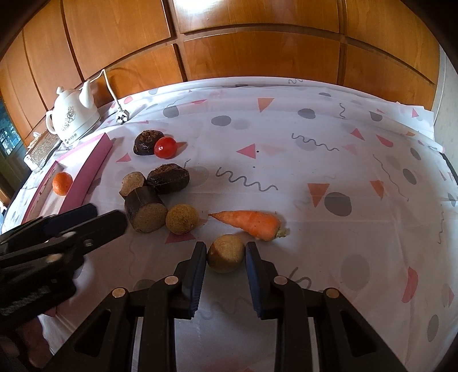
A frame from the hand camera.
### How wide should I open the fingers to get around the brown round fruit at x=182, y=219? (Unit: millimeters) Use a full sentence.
To fit around the brown round fruit at x=182, y=219, the fingers should spread 27 mm.

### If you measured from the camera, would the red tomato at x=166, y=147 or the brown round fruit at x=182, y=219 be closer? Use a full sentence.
In the depth comparison of the red tomato at x=166, y=147 and the brown round fruit at x=182, y=219, the closer one is the brown round fruit.

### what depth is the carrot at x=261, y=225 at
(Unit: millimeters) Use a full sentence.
The camera sees the carrot at x=261, y=225 at a depth of 123 mm.

